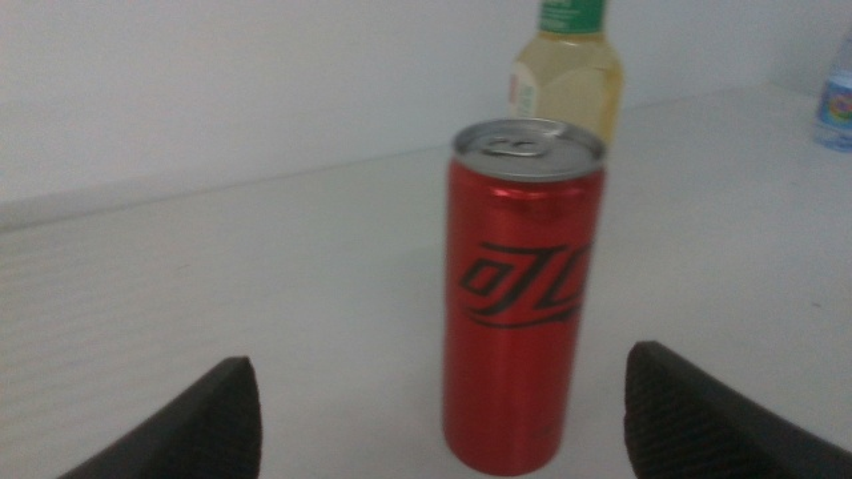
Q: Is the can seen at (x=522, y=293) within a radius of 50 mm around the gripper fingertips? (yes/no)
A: no
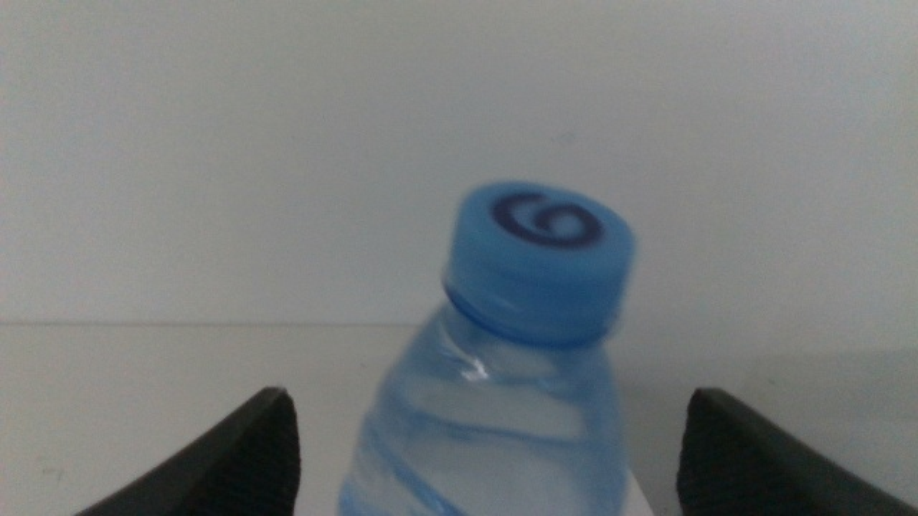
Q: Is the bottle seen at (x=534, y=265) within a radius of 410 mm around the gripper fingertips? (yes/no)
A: yes
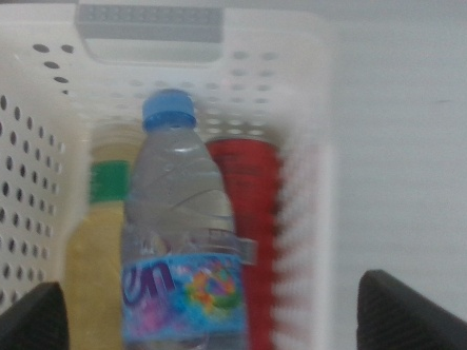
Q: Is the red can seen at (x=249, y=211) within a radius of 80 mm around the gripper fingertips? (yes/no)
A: no
